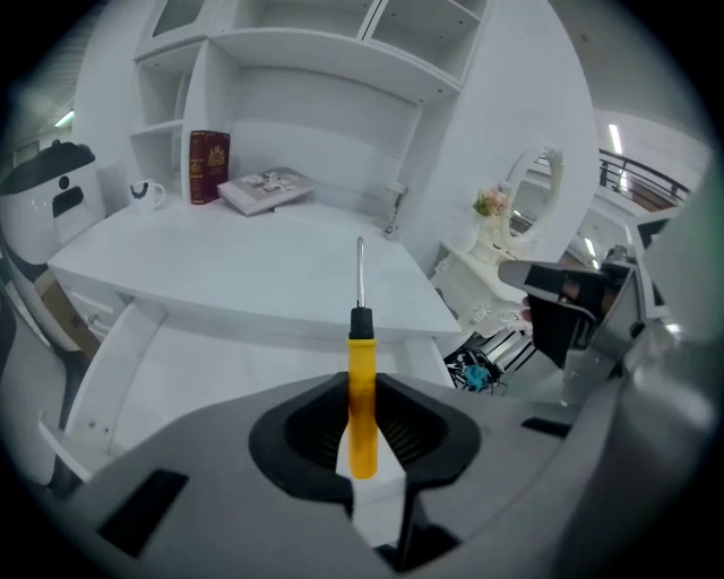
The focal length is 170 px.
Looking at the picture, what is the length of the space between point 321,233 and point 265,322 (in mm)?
305

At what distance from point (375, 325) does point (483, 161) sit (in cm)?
96.0

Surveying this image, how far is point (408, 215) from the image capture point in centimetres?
52.9

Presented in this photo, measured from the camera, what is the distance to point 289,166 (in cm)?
55.4

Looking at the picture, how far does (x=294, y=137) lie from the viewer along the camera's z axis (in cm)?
48.8

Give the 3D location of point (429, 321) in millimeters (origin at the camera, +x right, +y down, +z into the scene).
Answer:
(118, 57, 280)

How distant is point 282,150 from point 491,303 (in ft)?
3.32

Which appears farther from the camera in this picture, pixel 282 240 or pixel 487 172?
pixel 487 172

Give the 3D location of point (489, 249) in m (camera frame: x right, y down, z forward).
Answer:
(0.677, -0.209, 0.765)

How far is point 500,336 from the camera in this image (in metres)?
1.46

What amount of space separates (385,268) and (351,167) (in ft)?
1.61

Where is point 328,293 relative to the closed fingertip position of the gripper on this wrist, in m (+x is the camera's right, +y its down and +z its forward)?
(-0.058, -0.046, 0.152)

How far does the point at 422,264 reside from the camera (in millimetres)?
961

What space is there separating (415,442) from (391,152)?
0.81 m

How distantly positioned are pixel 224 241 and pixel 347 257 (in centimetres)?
26.4

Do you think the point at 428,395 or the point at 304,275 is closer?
the point at 428,395

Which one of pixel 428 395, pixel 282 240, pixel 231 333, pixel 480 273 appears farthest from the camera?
pixel 480 273

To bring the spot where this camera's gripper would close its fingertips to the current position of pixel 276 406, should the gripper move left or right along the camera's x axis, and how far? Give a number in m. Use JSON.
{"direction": "left", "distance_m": 0.044}

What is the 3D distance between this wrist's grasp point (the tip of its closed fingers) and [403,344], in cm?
29.9

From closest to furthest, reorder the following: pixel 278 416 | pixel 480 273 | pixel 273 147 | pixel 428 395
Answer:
1. pixel 278 416
2. pixel 428 395
3. pixel 273 147
4. pixel 480 273

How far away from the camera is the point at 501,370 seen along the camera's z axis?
1.13m

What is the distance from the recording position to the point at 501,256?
81.1 cm

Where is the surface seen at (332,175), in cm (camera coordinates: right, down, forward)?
(-11.5, -45.3, 60.4)

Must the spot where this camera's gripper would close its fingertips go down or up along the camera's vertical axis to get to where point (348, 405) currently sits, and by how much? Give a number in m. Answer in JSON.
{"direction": "down", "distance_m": 0.023}

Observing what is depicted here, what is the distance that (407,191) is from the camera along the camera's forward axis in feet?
1.76

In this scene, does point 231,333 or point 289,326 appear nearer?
point 289,326

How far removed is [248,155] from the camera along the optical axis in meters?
0.49
